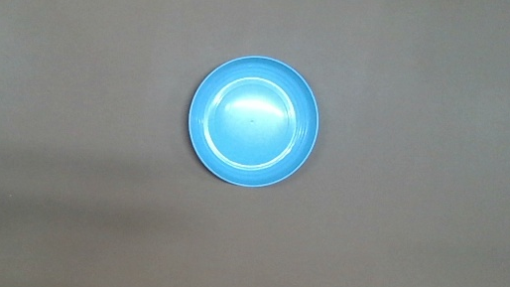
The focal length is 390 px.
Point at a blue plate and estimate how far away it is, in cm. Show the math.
Pixel: (254, 113)
Edges: (189, 121), (318, 121)
Apparent size = 318 - 189 = 129 px
Physical size ≈ 19.7 cm
Distance from the camera = focal length * physical size / apparent size = 390 * 19.7 / 129 = 59.6 cm
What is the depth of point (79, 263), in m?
0.617
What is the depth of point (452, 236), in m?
0.636
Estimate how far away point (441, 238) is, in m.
0.636
